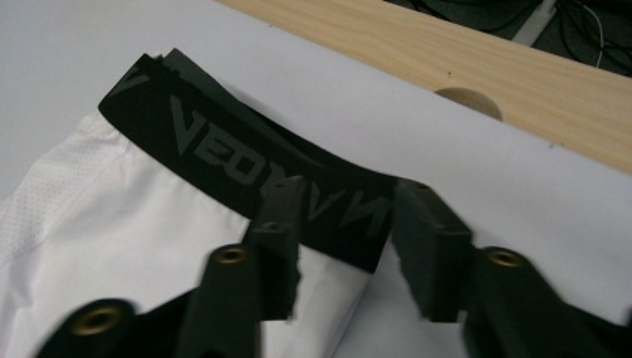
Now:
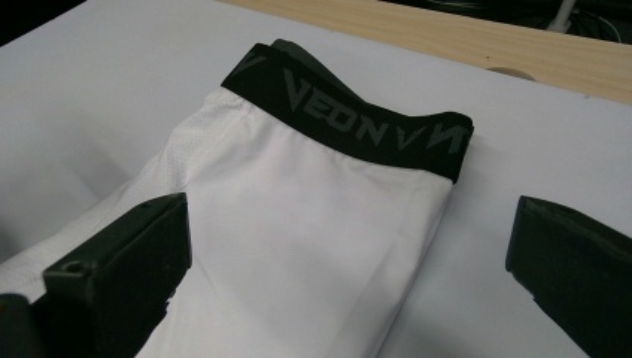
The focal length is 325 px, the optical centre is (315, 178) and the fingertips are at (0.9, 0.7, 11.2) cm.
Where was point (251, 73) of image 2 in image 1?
[129, 99]
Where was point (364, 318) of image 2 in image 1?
out of view
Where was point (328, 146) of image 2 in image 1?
[223, 204]
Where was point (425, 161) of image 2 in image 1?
[336, 244]
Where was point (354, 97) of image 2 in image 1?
[266, 134]
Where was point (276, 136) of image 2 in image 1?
[159, 185]
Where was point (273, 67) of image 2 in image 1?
[157, 94]
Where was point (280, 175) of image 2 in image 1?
[162, 238]
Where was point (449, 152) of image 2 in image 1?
[366, 235]
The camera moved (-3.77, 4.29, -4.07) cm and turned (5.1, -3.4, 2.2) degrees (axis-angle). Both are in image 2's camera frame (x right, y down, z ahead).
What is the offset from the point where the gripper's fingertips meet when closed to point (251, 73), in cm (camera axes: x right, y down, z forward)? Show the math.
In image 1: (129, 99)
Lens distortion: small
With the camera's turn undone = (129, 99) rotated by (-5.1, 3.4, -2.2) degrees = (154, 137)
Parallax in x = 154 - 251 = -97 px
Pixels from centre = 154 - 315 = -161 px
Depth = (focal length · move right - pixels from centre · move ahead) / parallax = (325 · (-3.77) - (-161) · (-4.07)) / (-97) = (-1225.25 - 655.27) / (-97) = -1880.52 / (-97) = 19.4 cm
Right of the camera = (x - centre x) · depth / focal length = (251 - 315) · 19.4 / 325 = -3.8 cm
Down from the camera = (y - centre y) · depth / focal length = (73 - 178) · 19.4 / 325 = -6.3 cm
Offset = (right, down, depth) - fingertips = (-3.8, -6.3, 19.4) - (0.9, 0.7, 11.2) = (-4.7, -7.0, 8.2) cm
If I closed now, would that point be between the fingertips? no
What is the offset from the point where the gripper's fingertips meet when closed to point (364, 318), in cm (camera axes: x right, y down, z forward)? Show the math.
In image 1: out of view, so can't triangulate
Estimated depth ≈ 14.2 cm
Right of the camera = (x - centre x) · depth / focal length = (364 - 315) · 14.2 / 325 = 2.1 cm
Down from the camera = (y - centre y) · depth / focal length = (318 - 178) · 14.2 / 325 = 6.1 cm
Offset = (right, down, depth) - fingertips = (2.1, 6.1, 14.2) - (0.9, 0.7, 11.2) = (1.2, 5.4, 3.0) cm
If I closed now, would that point be between the fingertips? no
